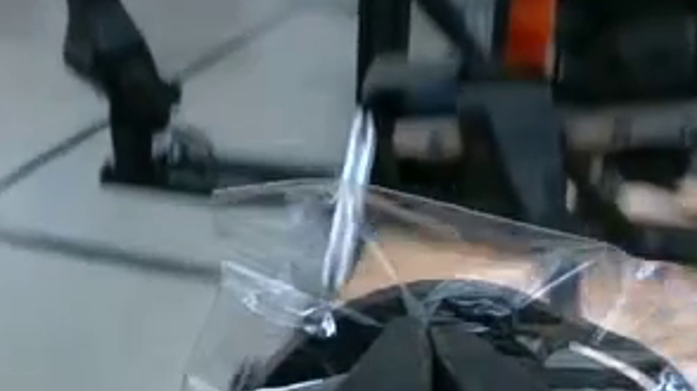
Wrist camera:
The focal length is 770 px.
estimated depth of point 555,200:
217 mm
point 62,292 distance from lens:
1972 mm
distance camera to point 532,209:
217 mm
